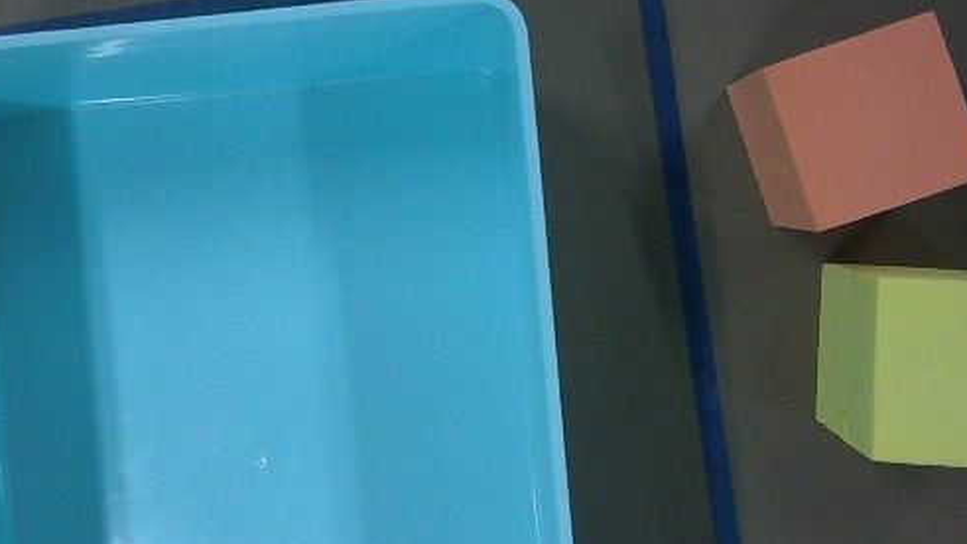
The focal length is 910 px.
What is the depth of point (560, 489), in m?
0.27
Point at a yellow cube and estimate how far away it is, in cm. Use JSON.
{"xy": [936, 365], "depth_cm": 31.5}
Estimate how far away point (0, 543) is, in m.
0.37
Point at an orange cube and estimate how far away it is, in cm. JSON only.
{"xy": [857, 123], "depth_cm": 31.7}
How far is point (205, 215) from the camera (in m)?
0.38
